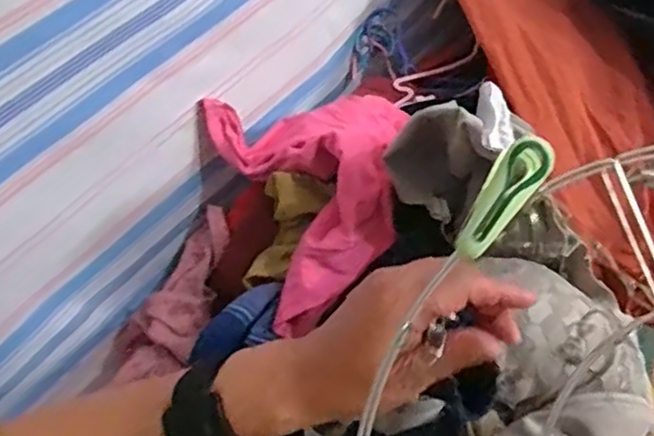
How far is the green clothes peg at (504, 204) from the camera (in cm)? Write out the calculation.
Edges: (543, 139), (460, 257)
Actual size ≈ 6.6 cm
Size in pixels = √((543 - 460)² + (257 - 139)²) = 144 px
Focal length ≈ 660 px
Distance = focal length × actual size / size in pixels = 660 × 6.6 / 144 = 30.2 cm
